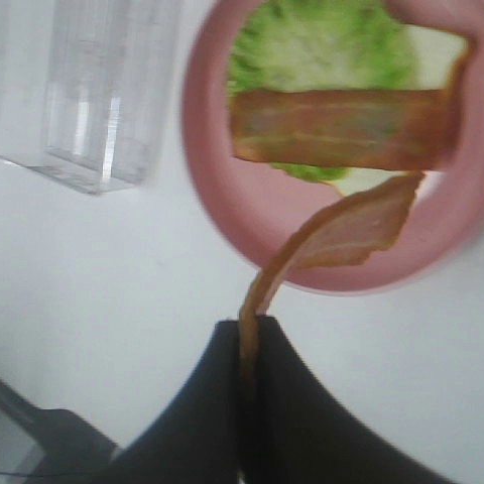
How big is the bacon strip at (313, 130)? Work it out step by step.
Physical size ~ 12.6 cm
Endpoints: (231, 130), (450, 130)
Apparent size = 450 - 231 = 219 px
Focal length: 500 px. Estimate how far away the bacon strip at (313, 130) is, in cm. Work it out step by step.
Depth = focal length * physical size / apparent size = 500 * 12.6 / 219 = 28.8 cm
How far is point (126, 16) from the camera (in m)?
0.397
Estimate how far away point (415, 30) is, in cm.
26.7
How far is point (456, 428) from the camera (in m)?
0.292
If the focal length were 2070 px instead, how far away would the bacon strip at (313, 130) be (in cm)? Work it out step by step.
Depth = focal length * physical size / apparent size = 2070 * 12.6 / 219 = 119.1 cm
